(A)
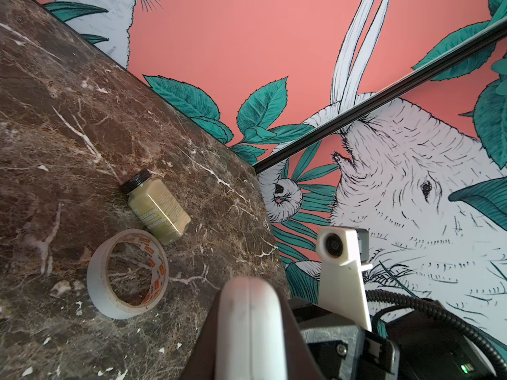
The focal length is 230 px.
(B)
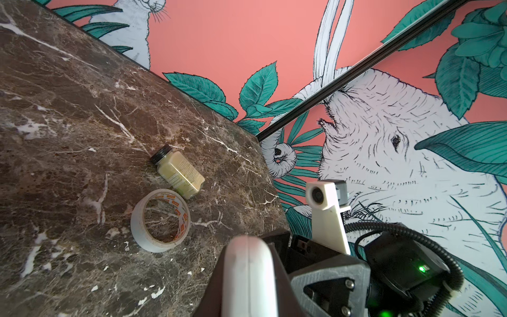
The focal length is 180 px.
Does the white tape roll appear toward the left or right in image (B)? left
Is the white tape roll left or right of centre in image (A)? left
